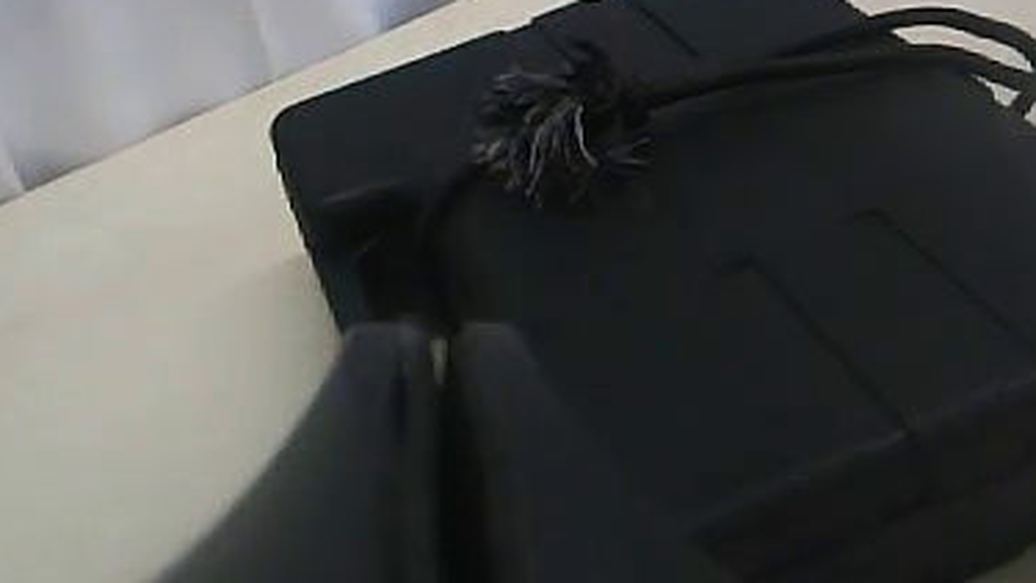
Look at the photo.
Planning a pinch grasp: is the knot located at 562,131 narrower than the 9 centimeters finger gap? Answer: yes
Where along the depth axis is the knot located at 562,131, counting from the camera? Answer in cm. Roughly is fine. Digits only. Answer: 43
